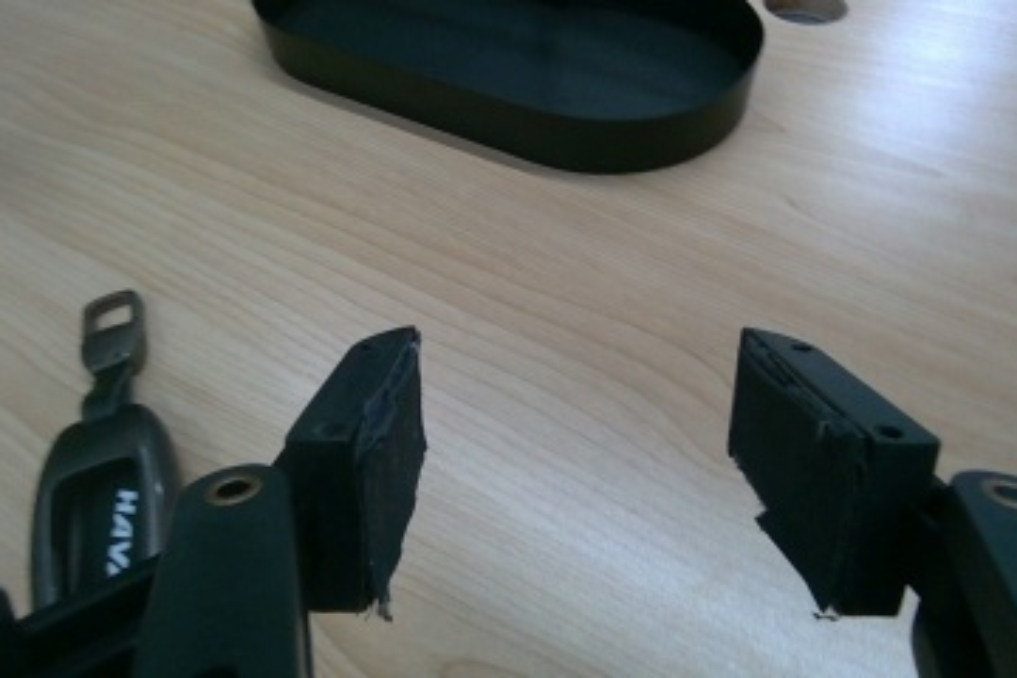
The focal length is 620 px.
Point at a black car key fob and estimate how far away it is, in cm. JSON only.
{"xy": [108, 481], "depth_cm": 18.4}
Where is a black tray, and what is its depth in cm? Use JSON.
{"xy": [597, 86], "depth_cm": 32.7}
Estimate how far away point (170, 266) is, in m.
0.262
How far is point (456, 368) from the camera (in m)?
0.226
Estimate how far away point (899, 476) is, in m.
0.068
